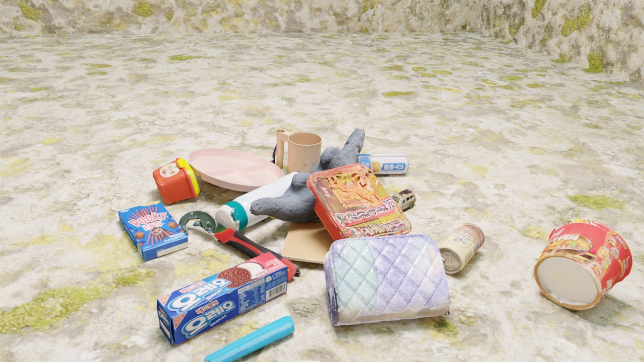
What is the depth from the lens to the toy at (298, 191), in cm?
98.2
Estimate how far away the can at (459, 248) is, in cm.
88.9
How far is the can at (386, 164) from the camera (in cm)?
119.8
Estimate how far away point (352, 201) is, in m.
0.861
